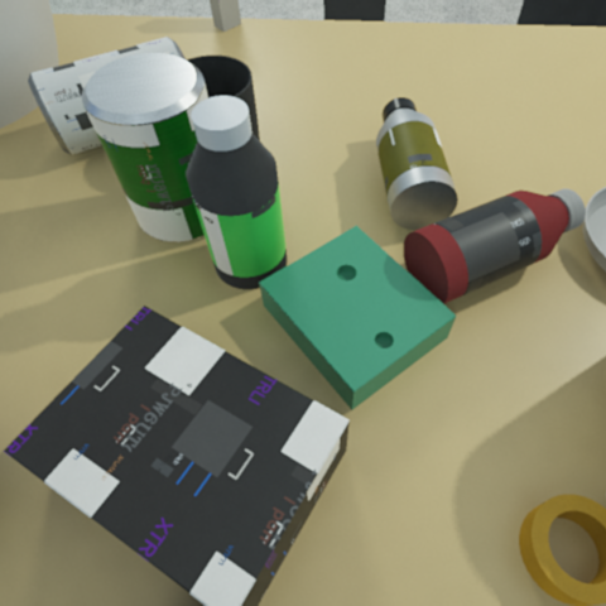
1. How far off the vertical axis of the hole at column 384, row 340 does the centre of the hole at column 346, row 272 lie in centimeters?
about 5.5 cm
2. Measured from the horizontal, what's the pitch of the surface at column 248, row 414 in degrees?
about 0 deg
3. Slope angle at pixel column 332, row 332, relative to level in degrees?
about 0 deg
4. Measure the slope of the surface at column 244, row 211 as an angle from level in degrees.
about 90 deg
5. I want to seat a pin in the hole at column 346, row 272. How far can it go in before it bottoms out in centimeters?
about 0.7 cm
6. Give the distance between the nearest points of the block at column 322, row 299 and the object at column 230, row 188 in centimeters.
about 1.3 cm
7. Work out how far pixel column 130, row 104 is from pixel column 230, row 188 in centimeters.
about 8.2 cm
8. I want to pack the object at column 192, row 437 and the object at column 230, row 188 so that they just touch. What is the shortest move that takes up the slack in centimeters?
about 6.1 cm
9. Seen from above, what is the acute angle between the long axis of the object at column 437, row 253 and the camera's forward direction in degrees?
about 69 deg
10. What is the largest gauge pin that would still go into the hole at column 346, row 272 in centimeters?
about 1.3 cm
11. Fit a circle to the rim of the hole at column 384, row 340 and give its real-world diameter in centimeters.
about 1.2 cm
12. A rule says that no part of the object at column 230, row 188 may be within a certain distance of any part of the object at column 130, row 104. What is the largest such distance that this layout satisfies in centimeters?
about 1.3 cm
